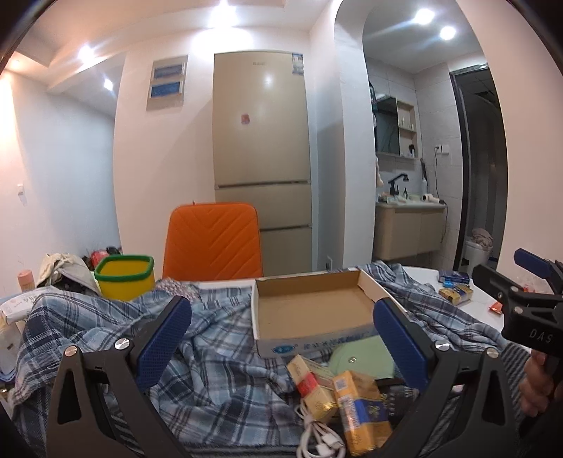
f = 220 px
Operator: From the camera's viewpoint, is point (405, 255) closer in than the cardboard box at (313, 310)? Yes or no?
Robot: No
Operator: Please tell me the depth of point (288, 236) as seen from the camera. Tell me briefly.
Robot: Around 1.180 m.
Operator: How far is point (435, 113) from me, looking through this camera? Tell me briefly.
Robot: Roughly 1.480 m.
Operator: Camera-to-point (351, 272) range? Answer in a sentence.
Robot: That's 0.454 m.
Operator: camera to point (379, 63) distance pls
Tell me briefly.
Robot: 1.501 m, roughly.
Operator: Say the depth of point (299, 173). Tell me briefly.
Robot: 1.116 m from the camera.
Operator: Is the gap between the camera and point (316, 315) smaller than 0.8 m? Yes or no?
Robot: Yes
